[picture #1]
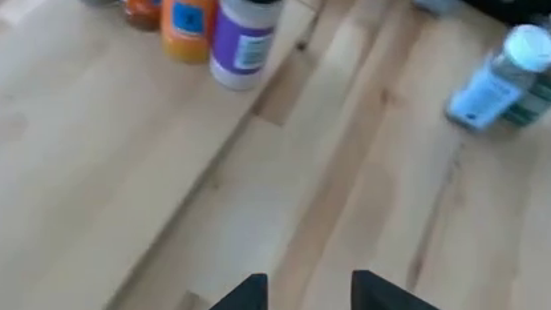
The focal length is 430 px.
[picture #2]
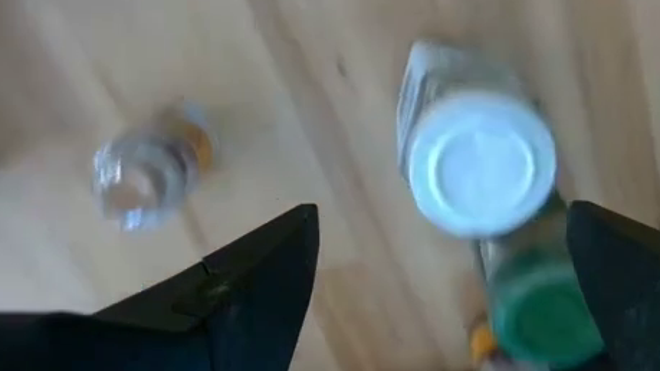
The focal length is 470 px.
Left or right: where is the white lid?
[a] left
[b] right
b
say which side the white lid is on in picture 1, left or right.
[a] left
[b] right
b
